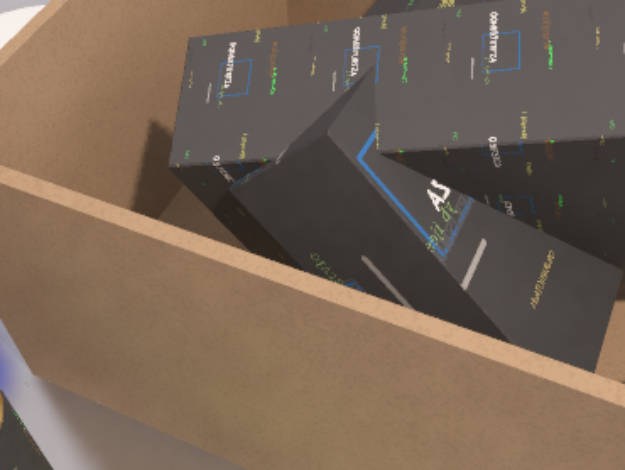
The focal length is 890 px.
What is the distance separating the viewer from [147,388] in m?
0.407

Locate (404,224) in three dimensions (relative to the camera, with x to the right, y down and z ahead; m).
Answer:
(0.034, -0.004, 0.326)

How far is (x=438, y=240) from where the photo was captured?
0.333 meters

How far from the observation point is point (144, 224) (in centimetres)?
30.5

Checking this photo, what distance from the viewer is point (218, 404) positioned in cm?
38.4

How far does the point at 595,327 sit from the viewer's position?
0.383 meters

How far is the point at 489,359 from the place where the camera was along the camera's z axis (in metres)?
0.265

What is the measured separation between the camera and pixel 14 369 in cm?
47.0

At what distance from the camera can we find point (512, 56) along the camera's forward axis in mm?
324

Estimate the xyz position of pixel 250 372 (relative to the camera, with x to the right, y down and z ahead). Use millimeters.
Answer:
(-24, 53, 346)

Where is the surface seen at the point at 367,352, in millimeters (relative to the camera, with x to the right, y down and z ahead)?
(18, 39, 294)

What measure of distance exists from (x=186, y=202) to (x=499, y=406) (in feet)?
0.968

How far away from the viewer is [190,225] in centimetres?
52.2
